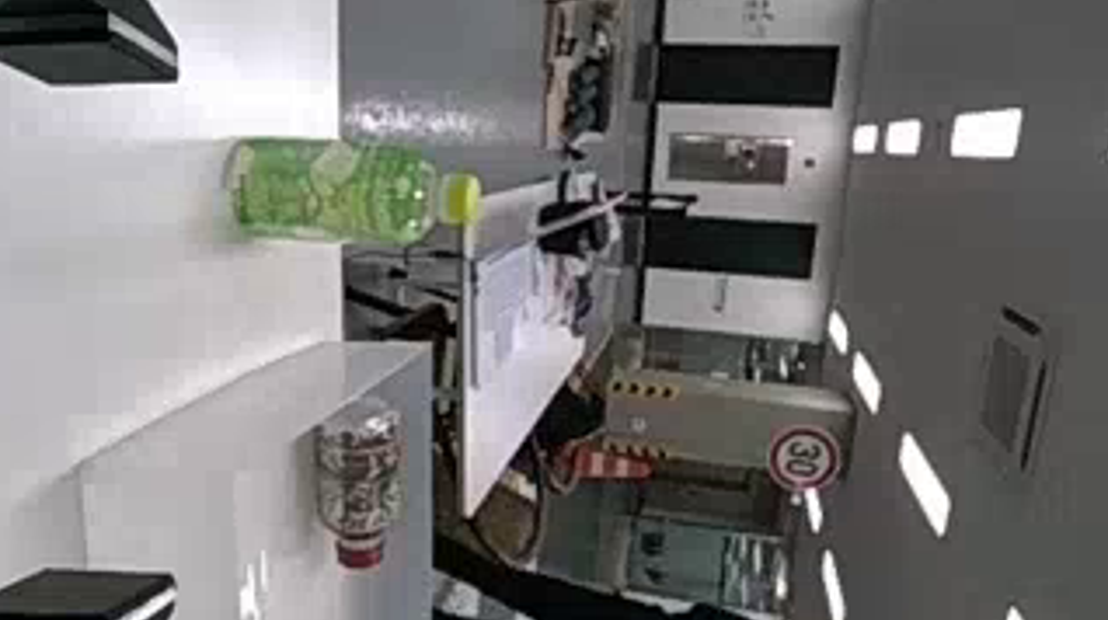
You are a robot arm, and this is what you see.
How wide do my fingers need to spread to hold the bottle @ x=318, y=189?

roughly 0.054 m

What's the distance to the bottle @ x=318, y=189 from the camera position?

roughly 0.450 m

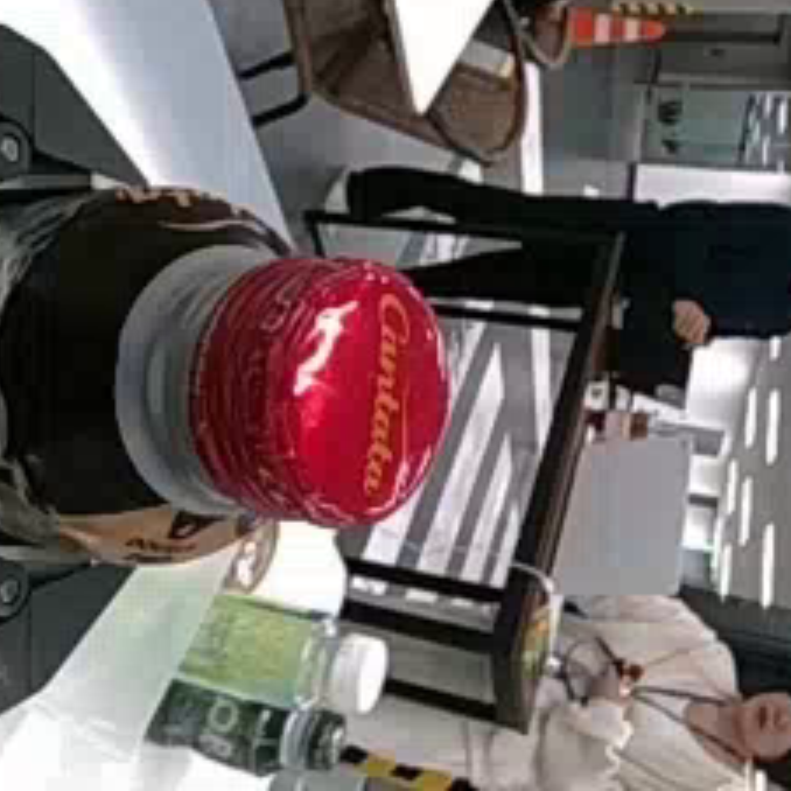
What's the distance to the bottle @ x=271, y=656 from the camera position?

roughly 0.408 m

